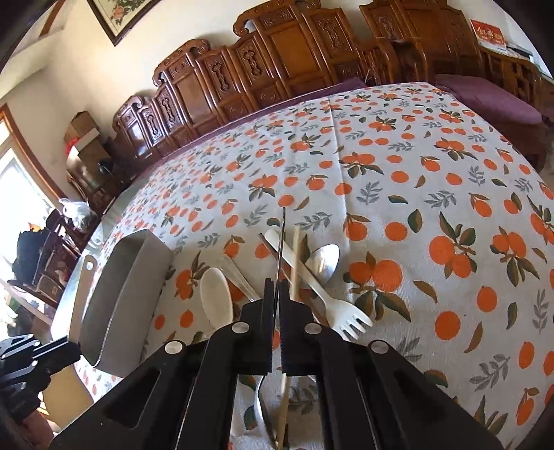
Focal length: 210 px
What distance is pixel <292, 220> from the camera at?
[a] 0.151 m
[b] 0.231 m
b
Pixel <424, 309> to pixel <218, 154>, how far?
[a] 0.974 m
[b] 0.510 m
b
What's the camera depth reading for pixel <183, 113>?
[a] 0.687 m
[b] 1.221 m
b
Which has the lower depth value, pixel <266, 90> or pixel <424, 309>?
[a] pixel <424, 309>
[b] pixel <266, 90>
a
